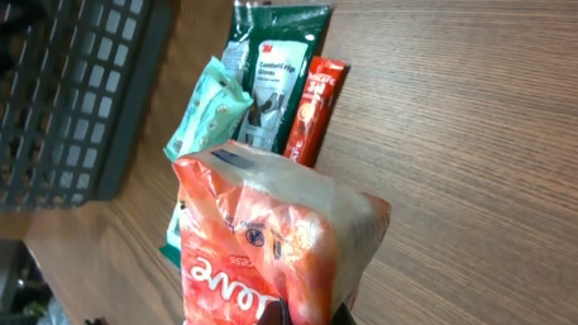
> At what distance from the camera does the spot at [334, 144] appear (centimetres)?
34.7 centimetres.
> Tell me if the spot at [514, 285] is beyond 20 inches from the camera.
No.
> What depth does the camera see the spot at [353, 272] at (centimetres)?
8.8 centimetres.
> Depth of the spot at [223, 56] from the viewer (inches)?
18.5 inches.
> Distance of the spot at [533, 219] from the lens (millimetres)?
234 millimetres.
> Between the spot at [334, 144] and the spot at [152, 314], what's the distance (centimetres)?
31.7 centimetres.
